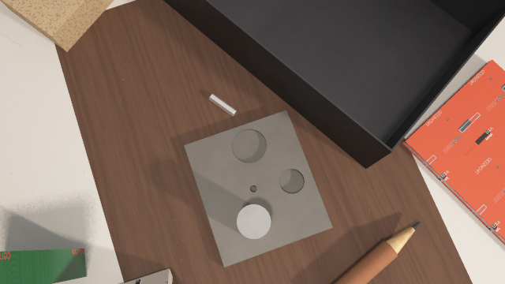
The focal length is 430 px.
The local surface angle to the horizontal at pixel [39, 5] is 0°.
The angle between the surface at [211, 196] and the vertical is 90°.
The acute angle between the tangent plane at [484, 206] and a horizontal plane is 0°.
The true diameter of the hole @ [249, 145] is 36 millimetres.
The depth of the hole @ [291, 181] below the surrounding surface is 7 millimetres.
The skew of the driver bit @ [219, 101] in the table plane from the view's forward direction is 53°.
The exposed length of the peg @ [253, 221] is 39 millimetres.
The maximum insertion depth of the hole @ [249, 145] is 4 millimetres.
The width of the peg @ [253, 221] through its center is 30 millimetres.
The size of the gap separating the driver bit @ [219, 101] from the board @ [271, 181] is 14 millimetres.
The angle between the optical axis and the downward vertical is 13°.
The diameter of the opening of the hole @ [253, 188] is 7 millimetres.
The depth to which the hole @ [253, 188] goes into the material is 7 millimetres.
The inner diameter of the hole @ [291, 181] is 25 millimetres.
